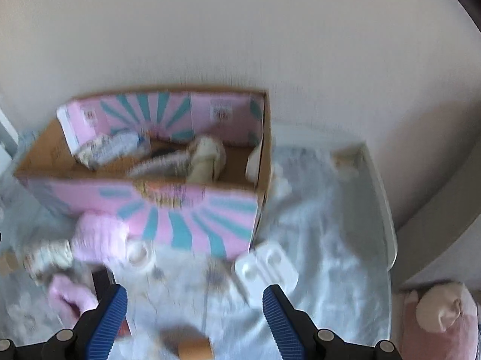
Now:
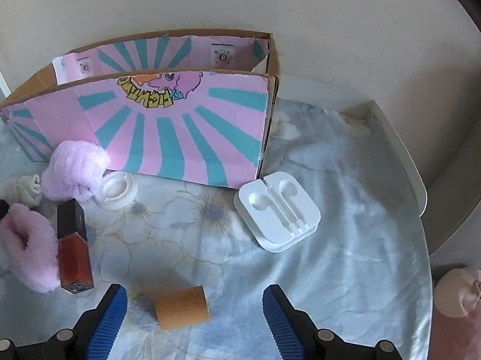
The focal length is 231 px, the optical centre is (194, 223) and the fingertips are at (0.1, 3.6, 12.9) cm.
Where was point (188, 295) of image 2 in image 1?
[199, 341]
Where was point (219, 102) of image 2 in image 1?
[218, 207]
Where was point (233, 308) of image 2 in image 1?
[230, 348]
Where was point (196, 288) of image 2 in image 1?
[204, 337]
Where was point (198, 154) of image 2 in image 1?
[202, 233]
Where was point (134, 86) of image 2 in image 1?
[147, 188]
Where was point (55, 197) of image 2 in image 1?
[85, 260]
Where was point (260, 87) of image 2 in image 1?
[251, 200]
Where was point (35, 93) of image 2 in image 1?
[54, 174]
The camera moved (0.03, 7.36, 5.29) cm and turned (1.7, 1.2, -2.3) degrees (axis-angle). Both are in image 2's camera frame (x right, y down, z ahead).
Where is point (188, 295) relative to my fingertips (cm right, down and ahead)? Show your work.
In image 1: (199, 341)
Lens distortion: too large to triangulate
Depth by eye ≈ 13.6 cm
Right of the camera ≈ -0.3 cm
Down from the camera ≈ 4.4 cm
Offset = (right, down, depth) - fingertips = (-0.3, 4.4, 13.6) - (0.1, 3.6, 12.9) = (-0.4, 0.8, 0.7) cm
If I closed now, would that point be between the fingertips? yes
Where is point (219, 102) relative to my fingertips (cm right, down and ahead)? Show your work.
In image 1: (218, 207)
Lens distortion: too large to triangulate
Depth by eye ≈ 13.7 cm
Right of the camera ≈ 1.7 cm
Down from the camera ≈ -8.0 cm
Offset = (right, down, depth) - fingertips = (1.7, -8.0, 13.7) - (0.1, 3.6, 12.9) = (1.6, -11.6, 0.8) cm
If I closed now, would that point be between the fingertips? no
